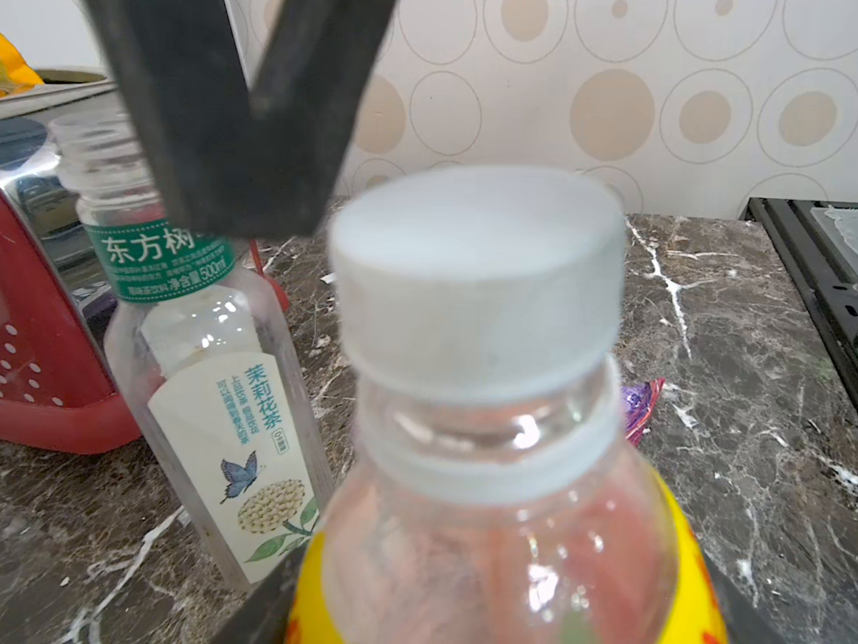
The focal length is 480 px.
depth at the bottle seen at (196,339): 17.3 cm
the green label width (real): 2.6 cm
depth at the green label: 16.3 cm
